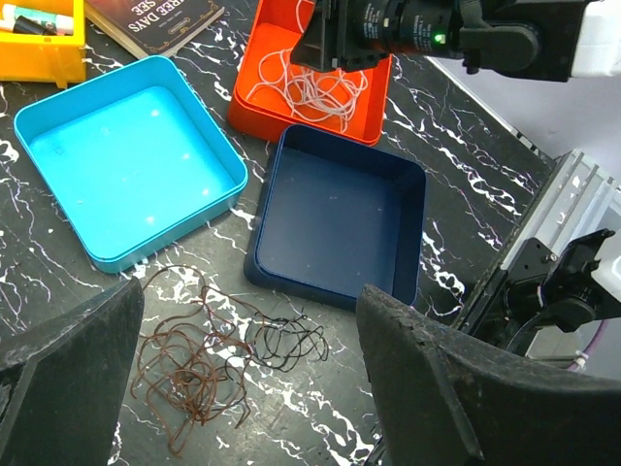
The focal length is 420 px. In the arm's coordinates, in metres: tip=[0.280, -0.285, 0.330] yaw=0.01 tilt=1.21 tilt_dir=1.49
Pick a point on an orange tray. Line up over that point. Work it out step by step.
Orange tray: at (258, 116)
Where the gripper would land: (179, 347)
Offset right in the picture ≈ 0.074 m
Offset up in the picture ≈ 0.259 m
Picture right, in the arm's axes = (cos(yaw), sin(yaw)) = (cos(0.01), sin(0.01)) = (1.000, 0.010)
Picture up, in the arm's axes = (-sin(yaw), cos(yaw)) = (-0.010, 1.000)
Move = offset right * picture right + offset up * picture up = 0.074 * (1.000, 0.010) + 0.259 * (-0.010, 1.000) = (0.071, 0.260) m
Target = tip + move = (0.280, -0.285) + (0.071, 0.260) = (0.351, -0.025) m
Length of the move = sqrt(0.071^2 + 0.260^2) = 0.270 m
Already lined up (within 0.02 m)? 0.270 >= 0.02, so no
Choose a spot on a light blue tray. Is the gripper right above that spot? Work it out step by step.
Light blue tray: at (144, 172)
Where the gripper would land: (179, 347)
Offset right in the picture ≈ -0.051 m
Offset up in the picture ≈ 0.195 m
Picture right, in the arm's axes = (cos(yaw), sin(yaw)) = (cos(0.01), sin(0.01)) = (1.000, 0.010)
Picture up, in the arm's axes = (-sin(yaw), cos(yaw)) = (-0.010, 1.000)
Move = offset right * picture right + offset up * picture up = -0.051 * (1.000, 0.010) + 0.195 * (-0.010, 1.000) = (-0.053, 0.194) m
Target = tip + move = (0.280, -0.285) + (-0.053, 0.194) = (0.227, -0.091) m
Length of the move = sqrt((-0.053)^2 + 0.194^2) = 0.201 m
Lined up (within 0.02 m)? 0.201 >= 0.02, so no
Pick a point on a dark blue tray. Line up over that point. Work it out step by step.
Dark blue tray: at (336, 240)
Where the gripper would land: (179, 347)
Offset right in the picture ≈ 0.181 m
Offset up in the picture ≈ 0.129 m
Picture right, in the arm's axes = (cos(yaw), sin(yaw)) = (cos(0.01), sin(0.01)) = (1.000, 0.010)
Picture up, in the arm's axes = (-sin(yaw), cos(yaw)) = (-0.010, 1.000)
Move = offset right * picture right + offset up * picture up = 0.181 * (1.000, 0.010) + 0.129 * (-0.010, 1.000) = (0.180, 0.131) m
Target = tip + move = (0.280, -0.285) + (0.180, 0.131) = (0.460, -0.154) m
Length of the move = sqrt(0.180^2 + 0.131^2) = 0.223 m
Already lined up (within 0.02 m)? 0.223 >= 0.02, so no
